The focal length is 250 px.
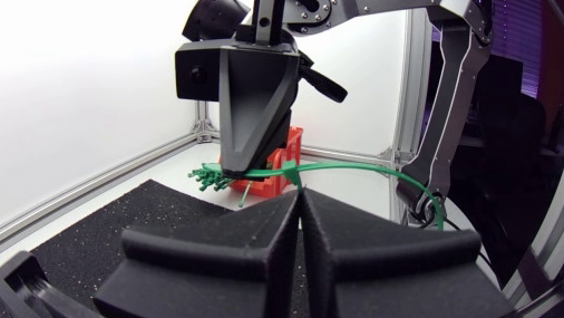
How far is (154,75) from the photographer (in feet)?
2.297

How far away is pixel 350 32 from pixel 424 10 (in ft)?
0.768

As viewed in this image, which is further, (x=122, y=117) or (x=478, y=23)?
(x=122, y=117)

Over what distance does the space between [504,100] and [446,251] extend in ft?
5.458

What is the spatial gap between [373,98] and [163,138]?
2.307 ft

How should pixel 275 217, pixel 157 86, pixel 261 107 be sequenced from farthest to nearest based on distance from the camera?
1. pixel 157 86
2. pixel 261 107
3. pixel 275 217

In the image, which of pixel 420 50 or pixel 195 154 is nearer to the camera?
pixel 420 50

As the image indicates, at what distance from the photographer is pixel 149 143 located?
0.747m

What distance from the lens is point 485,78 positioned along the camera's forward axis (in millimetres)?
1194

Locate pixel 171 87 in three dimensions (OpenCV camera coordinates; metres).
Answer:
(-0.385, -0.233, 0.785)

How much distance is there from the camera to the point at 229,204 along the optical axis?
564 mm

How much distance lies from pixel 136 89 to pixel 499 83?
195.9 centimetres

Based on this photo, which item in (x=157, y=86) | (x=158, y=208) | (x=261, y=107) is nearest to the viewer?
(x=261, y=107)

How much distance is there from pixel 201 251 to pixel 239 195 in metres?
0.574

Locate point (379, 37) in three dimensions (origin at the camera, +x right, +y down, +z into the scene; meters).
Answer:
(0.283, -0.350, 0.636)

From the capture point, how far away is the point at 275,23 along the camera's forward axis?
0.143m

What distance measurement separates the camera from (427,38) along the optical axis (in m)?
0.554

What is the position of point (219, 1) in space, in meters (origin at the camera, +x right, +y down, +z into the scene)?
(-0.062, -0.144, 0.198)

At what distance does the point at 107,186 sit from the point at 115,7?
482 millimetres

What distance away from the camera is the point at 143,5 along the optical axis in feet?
1.850

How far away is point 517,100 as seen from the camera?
37.73 inches

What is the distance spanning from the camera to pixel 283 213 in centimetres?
7.2

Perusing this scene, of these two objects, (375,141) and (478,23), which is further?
(375,141)
